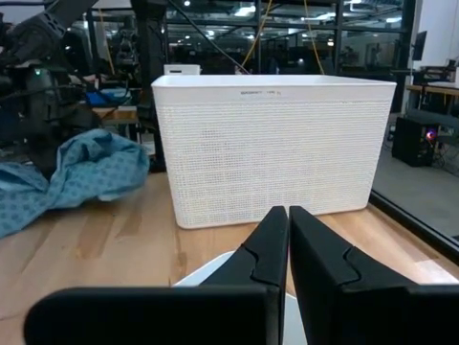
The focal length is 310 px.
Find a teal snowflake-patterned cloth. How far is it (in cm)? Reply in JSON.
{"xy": [103, 161], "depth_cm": 56.8}
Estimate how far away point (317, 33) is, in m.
4.60
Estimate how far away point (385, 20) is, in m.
4.67
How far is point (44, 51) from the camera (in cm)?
50.5
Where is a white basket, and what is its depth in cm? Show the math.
Position in the image: (273, 137)
Opposite edges: (164, 151), (379, 151)
Size in pixels = 379 - 164 = 215 px
Physical size ≈ 33.3 cm
Distance = focal length × physical size / size in pixels = 310 × 33.3 / 215 = 48.0 cm
